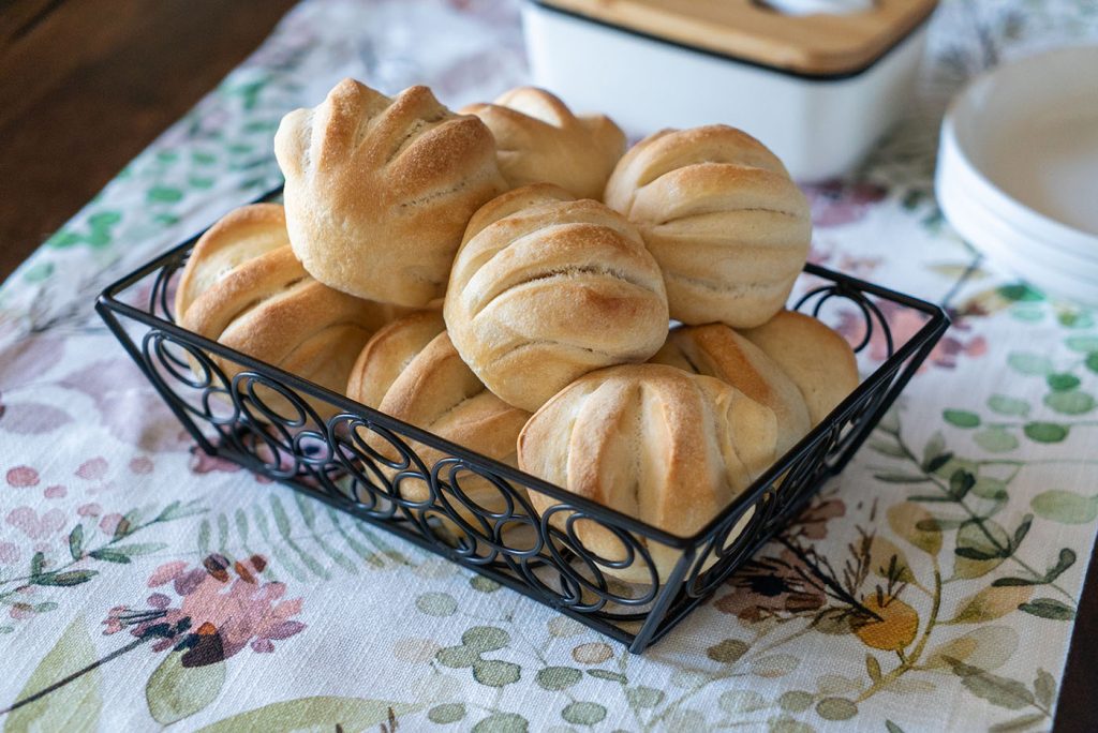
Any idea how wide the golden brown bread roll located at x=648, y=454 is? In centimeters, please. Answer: Approximately 8.0 centimeters.
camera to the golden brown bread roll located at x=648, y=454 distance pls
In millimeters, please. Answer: Somewhere near 519 millimeters.
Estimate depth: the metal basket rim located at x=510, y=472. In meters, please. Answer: The depth is 0.510 meters.
